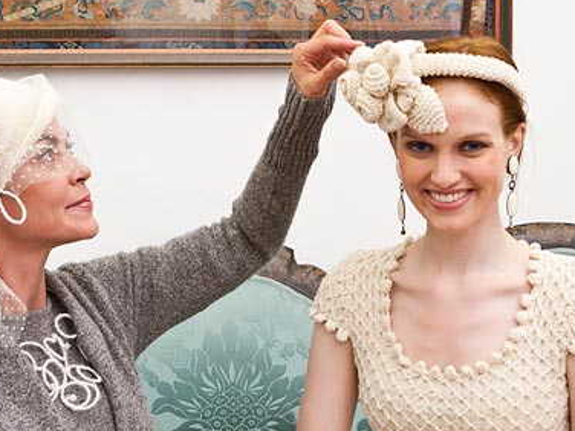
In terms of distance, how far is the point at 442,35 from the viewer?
2658 mm

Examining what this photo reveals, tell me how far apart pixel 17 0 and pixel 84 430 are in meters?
1.34

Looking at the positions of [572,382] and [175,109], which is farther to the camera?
[175,109]

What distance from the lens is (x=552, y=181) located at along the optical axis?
275cm

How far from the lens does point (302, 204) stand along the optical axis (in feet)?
8.72

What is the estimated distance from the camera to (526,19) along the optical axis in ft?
8.93

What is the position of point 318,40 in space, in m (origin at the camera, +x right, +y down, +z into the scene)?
(0.05, -0.26, 1.64)

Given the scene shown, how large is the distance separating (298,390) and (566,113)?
100 cm

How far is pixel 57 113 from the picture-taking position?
5.19 feet

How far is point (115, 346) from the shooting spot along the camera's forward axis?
64.5 inches

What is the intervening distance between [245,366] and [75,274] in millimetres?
740

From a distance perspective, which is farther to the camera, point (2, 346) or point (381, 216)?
point (381, 216)

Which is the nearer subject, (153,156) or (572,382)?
(572,382)

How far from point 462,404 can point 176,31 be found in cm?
139

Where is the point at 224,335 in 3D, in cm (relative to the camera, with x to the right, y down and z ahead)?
(-14, 26, 238)

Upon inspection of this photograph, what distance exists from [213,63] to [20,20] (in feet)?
1.51

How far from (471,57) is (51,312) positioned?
2.33ft

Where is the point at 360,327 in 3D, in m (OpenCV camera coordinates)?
(0.10, 0.16, 1.57)

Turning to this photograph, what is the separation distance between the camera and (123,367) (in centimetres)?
163

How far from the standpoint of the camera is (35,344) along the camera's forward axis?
1551mm

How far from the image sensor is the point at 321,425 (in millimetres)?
1571
